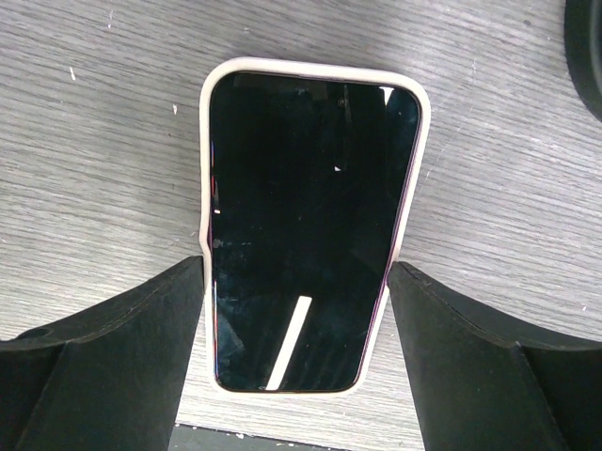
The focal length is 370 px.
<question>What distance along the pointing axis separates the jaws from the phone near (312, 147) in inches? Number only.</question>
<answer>0.9</answer>
